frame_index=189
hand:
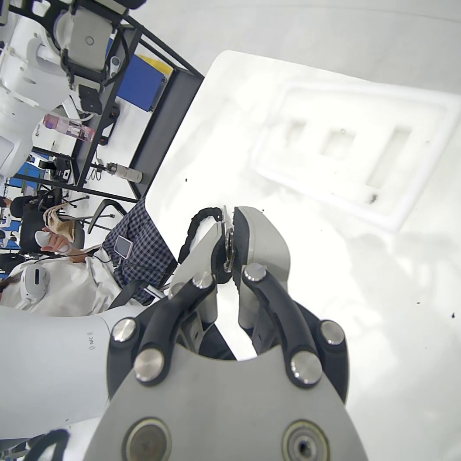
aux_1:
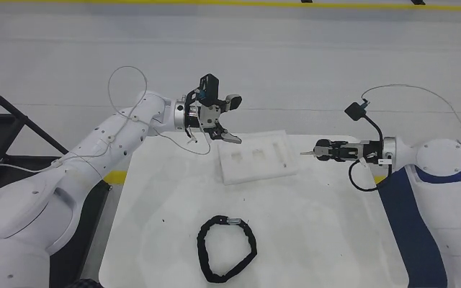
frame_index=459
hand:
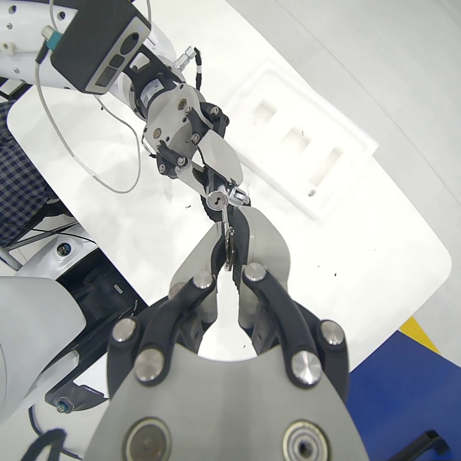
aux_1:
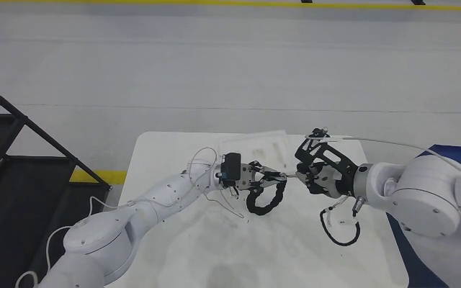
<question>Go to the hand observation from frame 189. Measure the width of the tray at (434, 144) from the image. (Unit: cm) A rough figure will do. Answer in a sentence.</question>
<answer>To fit around the tray at (434, 144), the fingers should spread 21 cm.</answer>
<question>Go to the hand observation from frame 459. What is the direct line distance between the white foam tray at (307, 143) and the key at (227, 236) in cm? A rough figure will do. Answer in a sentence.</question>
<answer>A string stretched from the white foam tray at (307, 143) to the key at (227, 236) would measure 40 cm.</answer>
